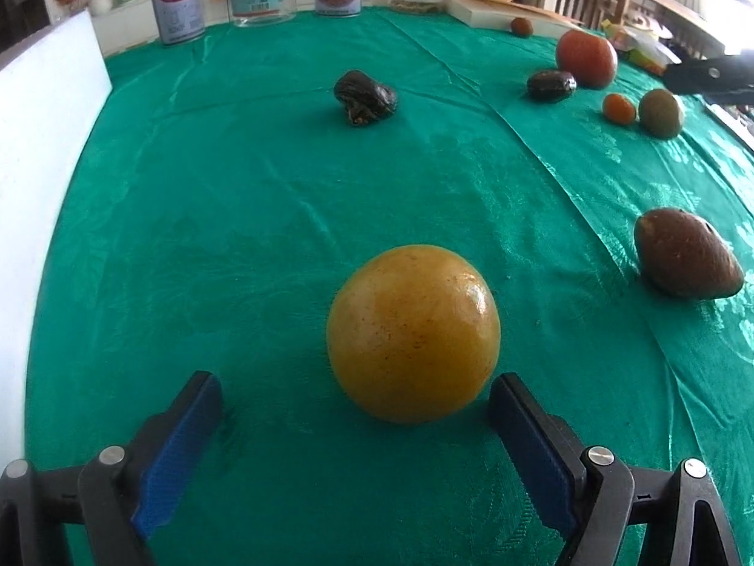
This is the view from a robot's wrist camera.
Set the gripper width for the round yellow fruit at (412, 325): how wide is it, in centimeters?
4.5 cm
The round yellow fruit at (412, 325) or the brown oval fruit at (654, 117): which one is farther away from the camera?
the brown oval fruit
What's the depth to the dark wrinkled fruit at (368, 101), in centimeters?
20.0 cm
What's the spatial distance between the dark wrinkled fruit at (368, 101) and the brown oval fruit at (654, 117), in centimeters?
26.2 cm
